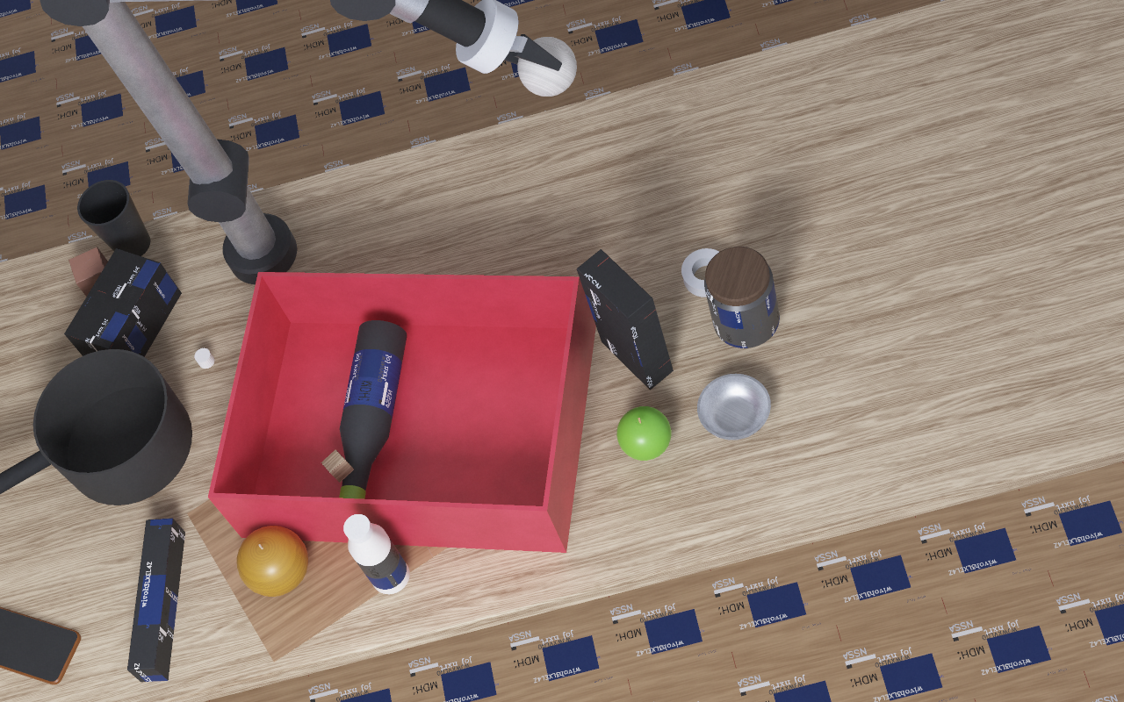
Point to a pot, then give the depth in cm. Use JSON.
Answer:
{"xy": [108, 429], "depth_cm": 244.6}

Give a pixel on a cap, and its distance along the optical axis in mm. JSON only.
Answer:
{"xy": [204, 358], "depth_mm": 2455}

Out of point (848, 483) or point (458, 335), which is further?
point (458, 335)

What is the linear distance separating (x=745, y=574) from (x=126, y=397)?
44.16 inches

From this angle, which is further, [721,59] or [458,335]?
[721,59]

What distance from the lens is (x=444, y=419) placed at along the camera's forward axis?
236.6 centimetres

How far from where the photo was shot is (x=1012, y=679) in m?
2.975

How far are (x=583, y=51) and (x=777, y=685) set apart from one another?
1308mm

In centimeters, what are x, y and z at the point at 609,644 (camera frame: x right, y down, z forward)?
(7.7, 47.0, 312.0)

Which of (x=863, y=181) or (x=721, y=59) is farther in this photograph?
(x=721, y=59)

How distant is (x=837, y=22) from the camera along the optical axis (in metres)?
3.621

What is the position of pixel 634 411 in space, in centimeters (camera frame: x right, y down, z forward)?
(8.4, 7.0, 226.7)

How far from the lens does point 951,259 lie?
7.701 ft

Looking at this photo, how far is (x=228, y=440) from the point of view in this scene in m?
2.282

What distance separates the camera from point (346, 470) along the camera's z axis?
7.536 feet

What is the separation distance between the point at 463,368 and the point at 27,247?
1.612 m

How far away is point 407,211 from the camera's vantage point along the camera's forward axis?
8.290 ft

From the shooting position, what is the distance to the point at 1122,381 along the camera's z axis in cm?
223.1

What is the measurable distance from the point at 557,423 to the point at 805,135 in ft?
1.787
